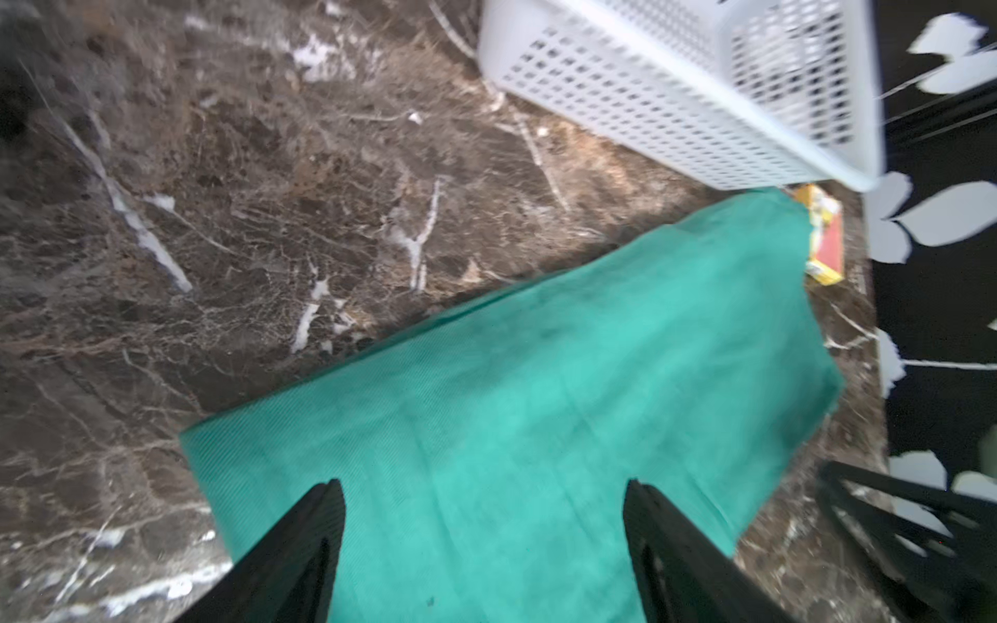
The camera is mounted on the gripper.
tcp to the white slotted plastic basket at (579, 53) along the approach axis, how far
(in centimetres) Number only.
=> 16.7
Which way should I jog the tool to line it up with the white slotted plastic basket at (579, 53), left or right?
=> right
